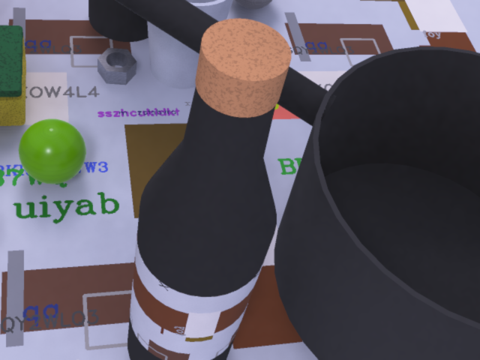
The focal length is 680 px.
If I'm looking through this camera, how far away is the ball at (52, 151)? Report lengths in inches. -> 16.7 inches
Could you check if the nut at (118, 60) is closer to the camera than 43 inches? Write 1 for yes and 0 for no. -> 1
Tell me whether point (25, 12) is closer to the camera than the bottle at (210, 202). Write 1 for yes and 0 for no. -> 0
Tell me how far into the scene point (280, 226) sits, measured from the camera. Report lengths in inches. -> 17.7 inches
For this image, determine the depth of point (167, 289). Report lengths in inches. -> 11.7 inches
